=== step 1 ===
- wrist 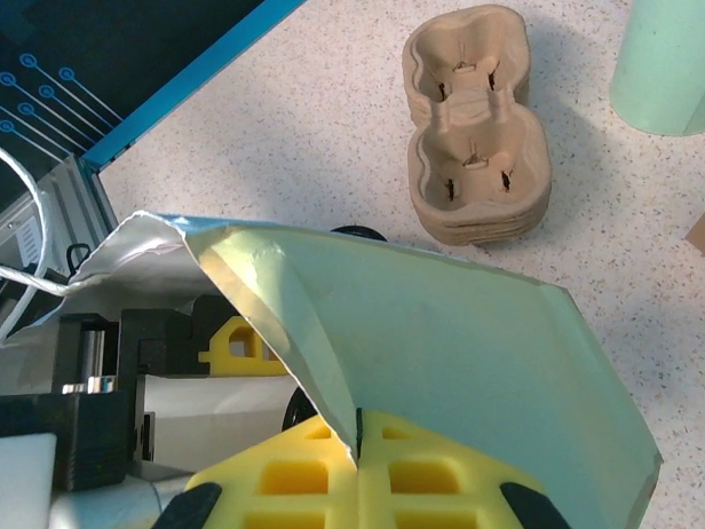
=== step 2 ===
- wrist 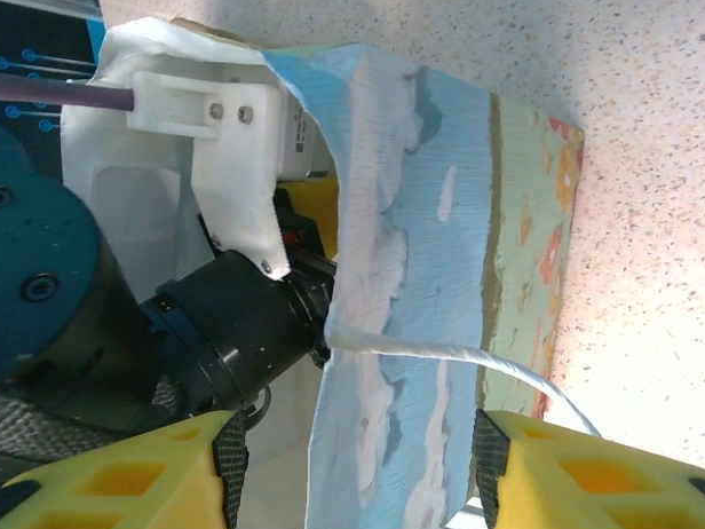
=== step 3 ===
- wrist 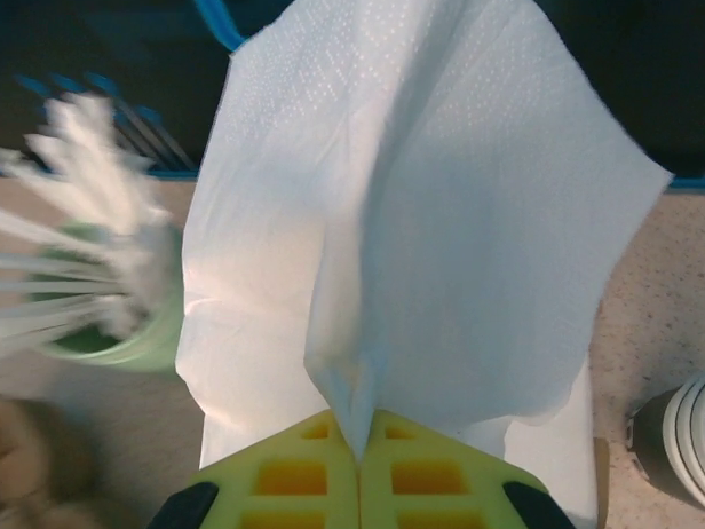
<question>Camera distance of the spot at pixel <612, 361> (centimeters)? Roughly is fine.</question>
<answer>approximately 34 centimeters</answer>
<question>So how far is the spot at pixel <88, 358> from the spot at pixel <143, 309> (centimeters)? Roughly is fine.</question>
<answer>approximately 4 centimeters</answer>
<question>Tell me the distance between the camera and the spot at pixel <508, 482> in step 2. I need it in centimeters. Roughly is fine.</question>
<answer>approximately 7 centimeters</answer>
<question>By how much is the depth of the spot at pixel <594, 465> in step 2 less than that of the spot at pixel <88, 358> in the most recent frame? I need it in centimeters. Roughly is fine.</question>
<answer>19 centimeters</answer>
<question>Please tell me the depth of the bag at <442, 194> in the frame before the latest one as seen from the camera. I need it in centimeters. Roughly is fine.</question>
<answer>approximately 16 centimeters</answer>
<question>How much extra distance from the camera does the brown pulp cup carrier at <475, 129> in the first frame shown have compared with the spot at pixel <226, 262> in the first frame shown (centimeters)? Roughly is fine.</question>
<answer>approximately 28 centimeters</answer>
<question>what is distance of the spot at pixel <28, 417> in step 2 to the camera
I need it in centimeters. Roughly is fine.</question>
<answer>approximately 9 centimeters</answer>
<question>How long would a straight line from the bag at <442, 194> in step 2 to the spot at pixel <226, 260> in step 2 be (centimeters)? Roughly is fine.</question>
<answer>approximately 9 centimeters</answer>
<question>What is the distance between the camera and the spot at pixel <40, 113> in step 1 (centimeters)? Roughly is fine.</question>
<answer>approximately 62 centimeters</answer>
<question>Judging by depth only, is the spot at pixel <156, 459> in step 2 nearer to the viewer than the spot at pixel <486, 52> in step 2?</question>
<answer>yes</answer>
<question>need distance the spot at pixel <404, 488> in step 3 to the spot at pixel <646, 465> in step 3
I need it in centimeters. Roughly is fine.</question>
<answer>approximately 29 centimeters</answer>
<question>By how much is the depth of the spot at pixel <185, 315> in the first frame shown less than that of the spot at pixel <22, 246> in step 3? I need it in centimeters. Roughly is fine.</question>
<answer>35 centimeters</answer>
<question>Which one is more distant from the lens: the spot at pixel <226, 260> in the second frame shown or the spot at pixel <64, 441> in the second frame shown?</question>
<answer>the spot at pixel <226, 260> in the second frame shown</answer>
